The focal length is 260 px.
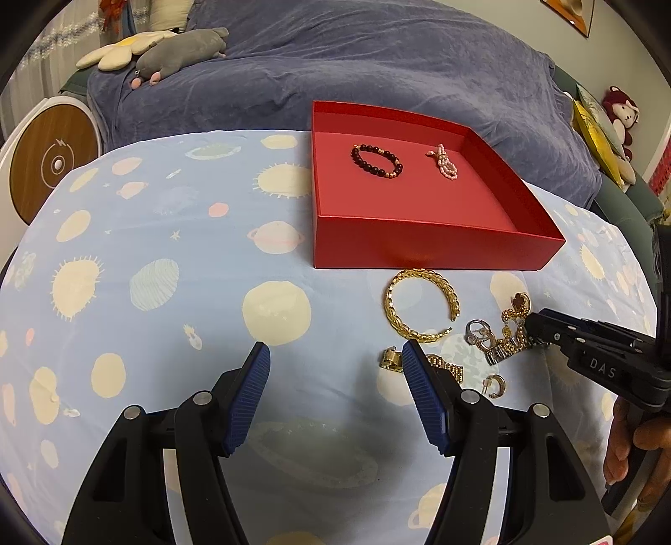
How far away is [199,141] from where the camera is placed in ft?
0.947

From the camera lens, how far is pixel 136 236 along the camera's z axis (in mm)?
185

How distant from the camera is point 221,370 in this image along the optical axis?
0.451 feet

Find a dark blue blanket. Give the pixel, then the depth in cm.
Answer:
(378, 63), 73.6 cm

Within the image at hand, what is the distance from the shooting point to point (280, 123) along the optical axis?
0.679 metres

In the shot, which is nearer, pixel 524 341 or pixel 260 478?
pixel 260 478

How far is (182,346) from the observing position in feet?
0.463

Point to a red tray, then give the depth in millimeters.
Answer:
[420, 247], 175 millimeters

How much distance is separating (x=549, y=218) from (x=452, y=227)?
0.151m

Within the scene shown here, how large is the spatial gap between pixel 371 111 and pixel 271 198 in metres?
0.198

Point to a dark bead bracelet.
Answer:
[376,160]

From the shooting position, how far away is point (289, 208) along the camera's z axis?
0.219 m

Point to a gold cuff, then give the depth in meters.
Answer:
(420,303), 0.180 meters

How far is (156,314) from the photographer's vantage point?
150mm

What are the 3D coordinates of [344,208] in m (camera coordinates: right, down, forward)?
(0.006, -0.065, 0.227)

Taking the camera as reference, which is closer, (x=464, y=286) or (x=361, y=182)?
(x=464, y=286)

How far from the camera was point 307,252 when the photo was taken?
193mm

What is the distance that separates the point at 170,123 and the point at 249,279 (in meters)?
0.868

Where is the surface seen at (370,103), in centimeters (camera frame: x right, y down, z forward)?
(9.8, -52.8, 63.4)

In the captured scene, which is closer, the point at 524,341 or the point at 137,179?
the point at 524,341

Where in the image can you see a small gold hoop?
[497, 385]

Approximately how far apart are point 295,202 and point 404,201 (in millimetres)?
107
